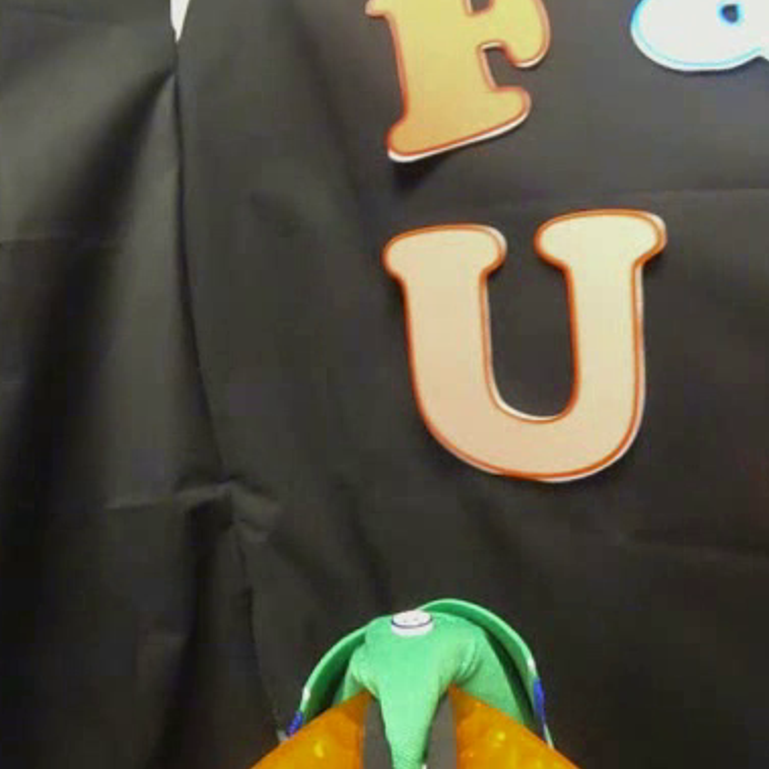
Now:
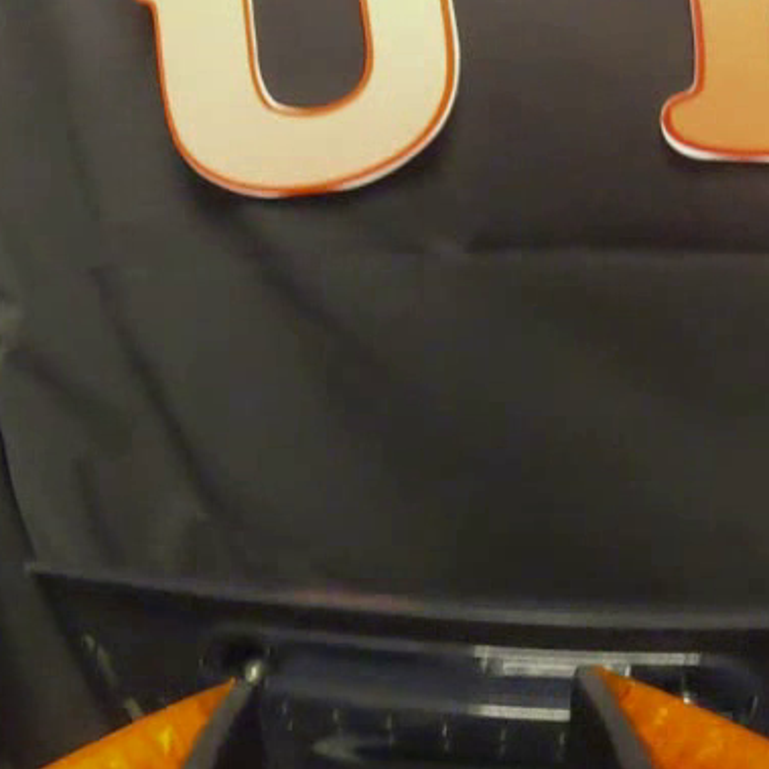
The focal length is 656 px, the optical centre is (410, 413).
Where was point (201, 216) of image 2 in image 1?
[433, 466]
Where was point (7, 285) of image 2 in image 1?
[270, 484]
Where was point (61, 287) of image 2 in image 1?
[311, 492]
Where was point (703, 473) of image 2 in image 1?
[764, 699]
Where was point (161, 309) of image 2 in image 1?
[392, 525]
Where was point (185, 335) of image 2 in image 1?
[408, 548]
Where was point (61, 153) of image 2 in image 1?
[320, 388]
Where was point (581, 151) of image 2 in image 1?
[723, 479]
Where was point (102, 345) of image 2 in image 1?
[337, 540]
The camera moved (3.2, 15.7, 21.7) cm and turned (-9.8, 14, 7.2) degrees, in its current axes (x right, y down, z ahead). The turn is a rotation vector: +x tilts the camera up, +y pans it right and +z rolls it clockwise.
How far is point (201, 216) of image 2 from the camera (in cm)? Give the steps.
Same point in image 1: (433, 466)
Lens distortion: too large to triangulate
Estimated depth ≈ 55.0 cm
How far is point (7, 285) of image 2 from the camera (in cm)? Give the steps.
Same point in image 1: (270, 484)
Lens distortion: too large to triangulate
Estimated depth ≈ 57.2 cm
